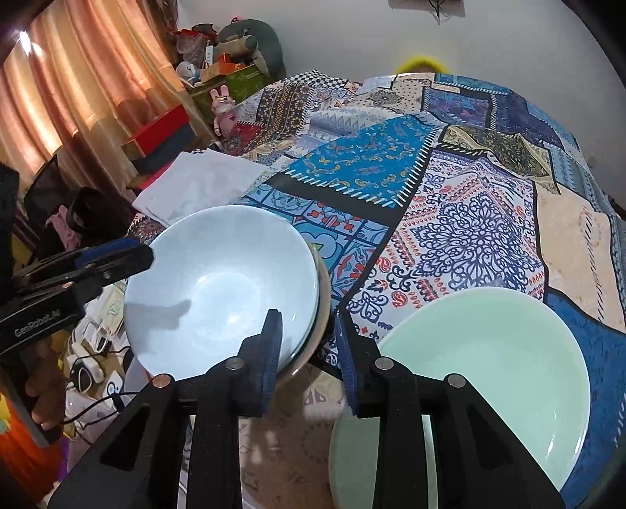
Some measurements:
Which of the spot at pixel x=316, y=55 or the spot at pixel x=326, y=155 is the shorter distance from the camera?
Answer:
The spot at pixel x=326, y=155.
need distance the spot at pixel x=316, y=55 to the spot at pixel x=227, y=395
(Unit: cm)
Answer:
170.2 centimeters.
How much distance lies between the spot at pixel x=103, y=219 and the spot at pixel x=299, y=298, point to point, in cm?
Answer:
153.4 centimeters.
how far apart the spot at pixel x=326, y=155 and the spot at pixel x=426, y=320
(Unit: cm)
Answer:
27.5 centimeters.
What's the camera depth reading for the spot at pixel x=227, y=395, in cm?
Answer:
6.0 centimeters.
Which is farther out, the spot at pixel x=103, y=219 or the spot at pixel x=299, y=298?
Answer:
The spot at pixel x=103, y=219.
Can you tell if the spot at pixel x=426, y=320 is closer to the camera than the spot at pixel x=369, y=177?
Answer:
Yes.
